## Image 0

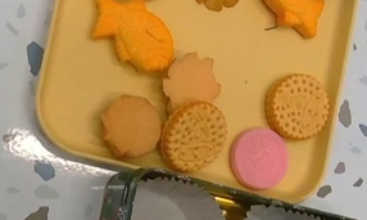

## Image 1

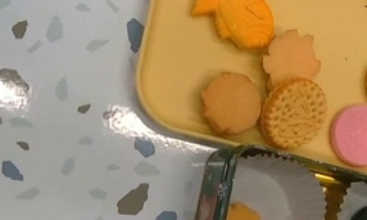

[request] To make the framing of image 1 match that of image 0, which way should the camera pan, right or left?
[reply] right
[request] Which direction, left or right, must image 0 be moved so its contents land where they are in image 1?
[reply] right
